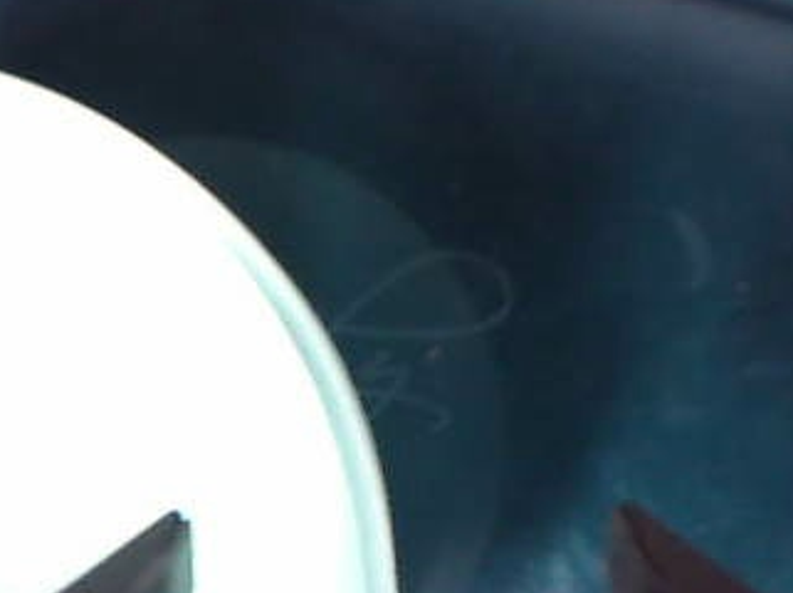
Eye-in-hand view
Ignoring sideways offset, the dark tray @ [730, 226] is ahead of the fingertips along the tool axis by 2 in.
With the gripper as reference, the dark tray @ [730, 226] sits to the right.
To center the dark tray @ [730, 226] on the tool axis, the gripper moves 2 in right and 1 in up.
